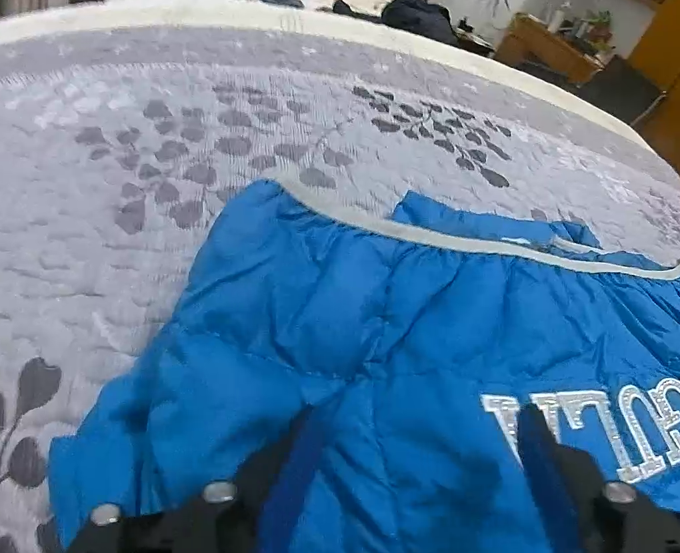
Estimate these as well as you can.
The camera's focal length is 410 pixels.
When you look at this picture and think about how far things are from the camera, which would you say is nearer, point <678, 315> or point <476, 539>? Point <476, 539>
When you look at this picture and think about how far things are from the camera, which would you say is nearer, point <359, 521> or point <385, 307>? Point <359, 521>
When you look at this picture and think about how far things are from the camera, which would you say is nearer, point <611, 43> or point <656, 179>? Point <656, 179>
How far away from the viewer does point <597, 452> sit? 13.3 cm
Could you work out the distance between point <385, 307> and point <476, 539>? 9.2 cm
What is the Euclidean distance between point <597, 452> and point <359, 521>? 10.5 cm
